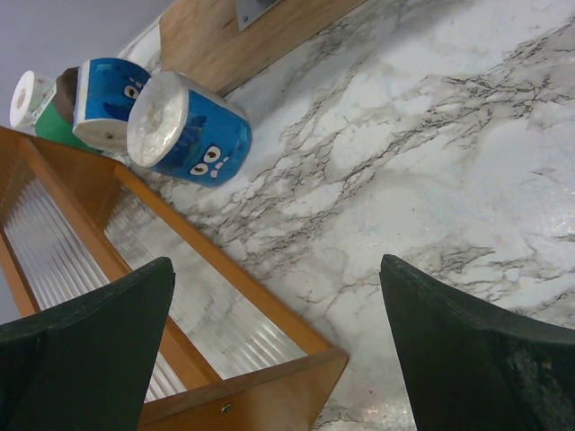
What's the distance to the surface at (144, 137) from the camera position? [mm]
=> 380mm
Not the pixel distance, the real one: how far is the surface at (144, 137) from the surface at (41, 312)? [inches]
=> 12.8in
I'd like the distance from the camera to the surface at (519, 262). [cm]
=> 25.6cm
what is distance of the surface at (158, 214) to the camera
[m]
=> 0.488m
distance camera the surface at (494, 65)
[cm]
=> 28.7cm
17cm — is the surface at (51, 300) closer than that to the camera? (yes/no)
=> no
